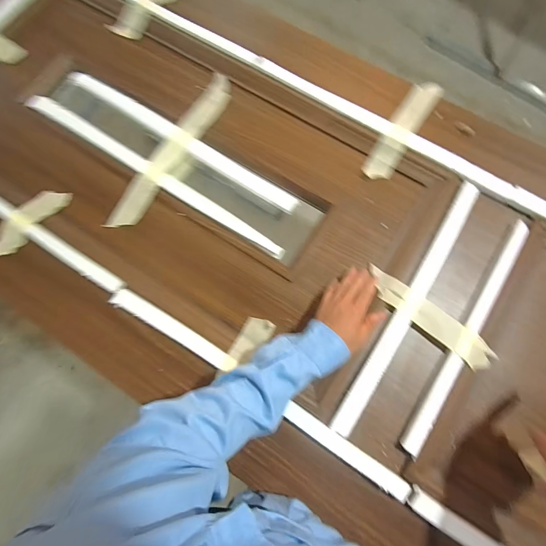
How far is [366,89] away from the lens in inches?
28.11

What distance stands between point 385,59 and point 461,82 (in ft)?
1.313

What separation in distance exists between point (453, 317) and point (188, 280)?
0.493m

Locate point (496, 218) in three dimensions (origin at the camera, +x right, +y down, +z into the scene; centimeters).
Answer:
(42.1, -10.2, 57.3)

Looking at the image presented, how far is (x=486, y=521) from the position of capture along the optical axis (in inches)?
18.43

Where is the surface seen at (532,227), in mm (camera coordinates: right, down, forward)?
(477, -83, 556)

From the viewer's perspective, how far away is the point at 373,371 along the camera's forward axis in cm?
53.0

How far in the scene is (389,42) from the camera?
1645 mm

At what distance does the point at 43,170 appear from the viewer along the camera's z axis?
0.708 meters

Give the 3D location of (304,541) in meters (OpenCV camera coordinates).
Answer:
(0.034, 0.281, 0.333)

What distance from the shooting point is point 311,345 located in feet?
1.524

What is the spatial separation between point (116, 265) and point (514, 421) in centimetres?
76.6

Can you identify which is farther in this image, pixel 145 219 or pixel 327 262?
pixel 145 219

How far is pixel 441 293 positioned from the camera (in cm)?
55.8

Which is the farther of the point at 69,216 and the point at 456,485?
the point at 69,216

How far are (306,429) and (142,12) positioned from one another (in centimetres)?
94.6

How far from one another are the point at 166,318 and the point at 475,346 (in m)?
0.546

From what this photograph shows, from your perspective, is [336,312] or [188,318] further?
[188,318]

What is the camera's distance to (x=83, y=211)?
66.6 cm

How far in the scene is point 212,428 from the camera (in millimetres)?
384

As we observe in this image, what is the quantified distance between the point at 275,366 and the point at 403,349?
0.847ft
